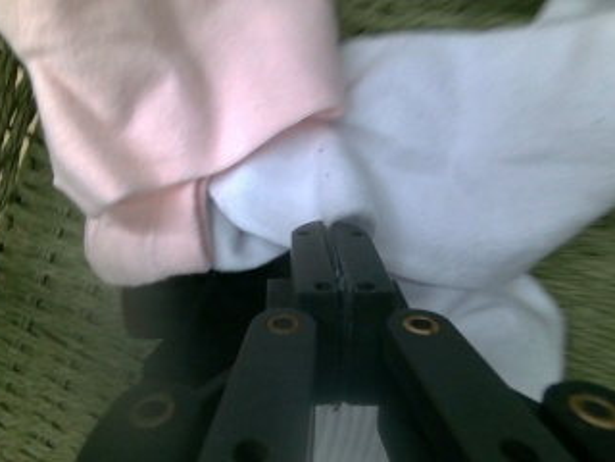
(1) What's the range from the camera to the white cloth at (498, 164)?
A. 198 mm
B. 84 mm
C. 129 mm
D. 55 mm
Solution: C
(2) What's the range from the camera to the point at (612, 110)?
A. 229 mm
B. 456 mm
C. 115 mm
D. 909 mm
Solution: C
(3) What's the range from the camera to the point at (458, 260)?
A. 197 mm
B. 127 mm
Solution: B
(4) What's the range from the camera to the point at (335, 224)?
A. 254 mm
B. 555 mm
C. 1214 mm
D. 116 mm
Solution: D
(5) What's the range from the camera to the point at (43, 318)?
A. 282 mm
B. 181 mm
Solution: B
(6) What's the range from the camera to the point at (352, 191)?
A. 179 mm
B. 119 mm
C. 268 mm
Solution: B
